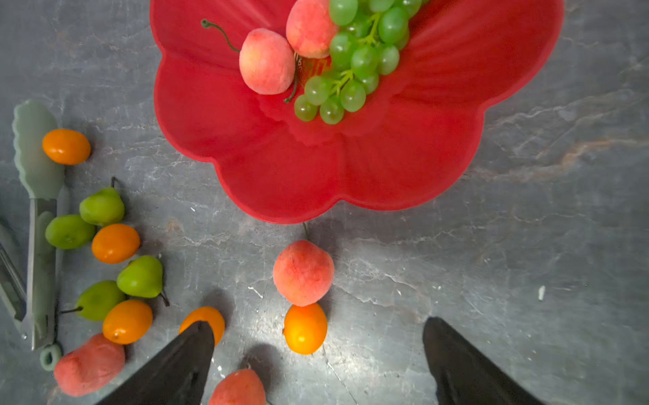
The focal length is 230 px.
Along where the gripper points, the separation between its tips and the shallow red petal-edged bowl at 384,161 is 3 in.
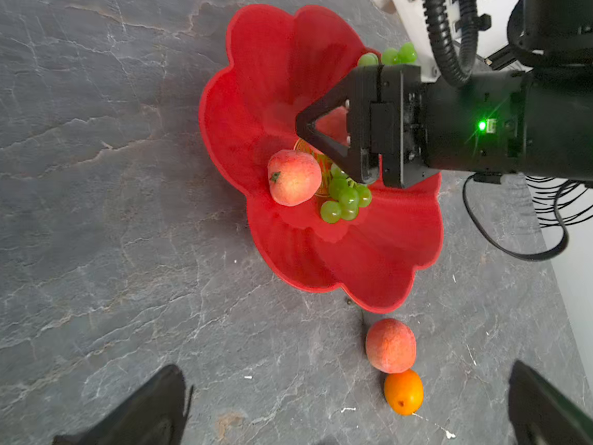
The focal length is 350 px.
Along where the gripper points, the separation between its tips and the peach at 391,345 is 5 in.
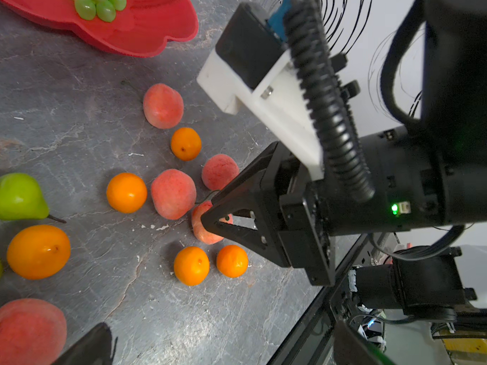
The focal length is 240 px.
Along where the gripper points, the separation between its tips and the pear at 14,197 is 3 in.
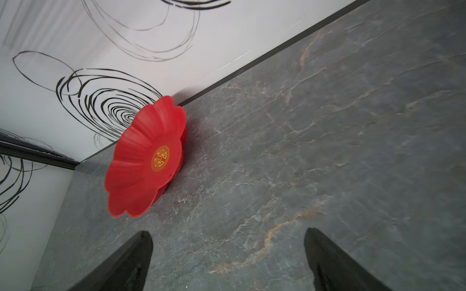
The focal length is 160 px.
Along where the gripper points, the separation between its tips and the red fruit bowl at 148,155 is 12 in.
